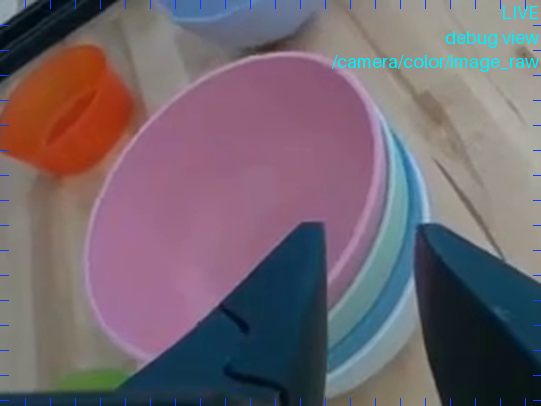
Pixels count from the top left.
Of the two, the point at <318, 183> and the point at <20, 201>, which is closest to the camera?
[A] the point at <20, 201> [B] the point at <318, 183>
B
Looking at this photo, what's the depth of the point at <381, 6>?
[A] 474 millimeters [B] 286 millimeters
A
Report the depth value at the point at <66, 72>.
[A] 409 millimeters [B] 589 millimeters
B
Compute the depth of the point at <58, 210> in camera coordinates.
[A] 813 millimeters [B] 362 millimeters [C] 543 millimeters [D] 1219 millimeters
C
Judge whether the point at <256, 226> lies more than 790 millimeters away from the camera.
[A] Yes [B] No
B
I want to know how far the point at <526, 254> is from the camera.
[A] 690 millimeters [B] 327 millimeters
B
